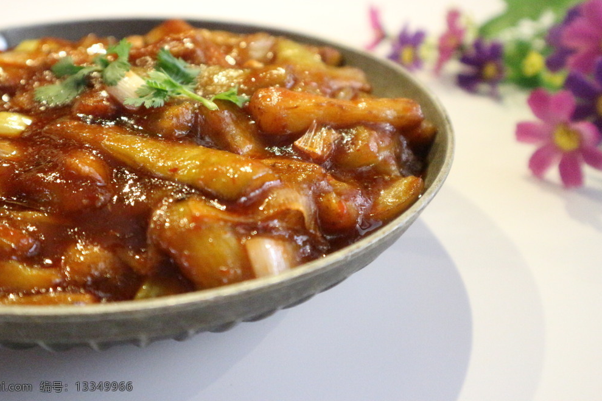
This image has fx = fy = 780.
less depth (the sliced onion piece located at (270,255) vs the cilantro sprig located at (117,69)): The sliced onion piece
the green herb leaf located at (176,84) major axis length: 3 cm
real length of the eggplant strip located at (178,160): 7 cm
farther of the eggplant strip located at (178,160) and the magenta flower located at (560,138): The magenta flower
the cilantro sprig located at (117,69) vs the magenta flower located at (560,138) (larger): The cilantro sprig
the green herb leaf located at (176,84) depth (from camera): 26 cm
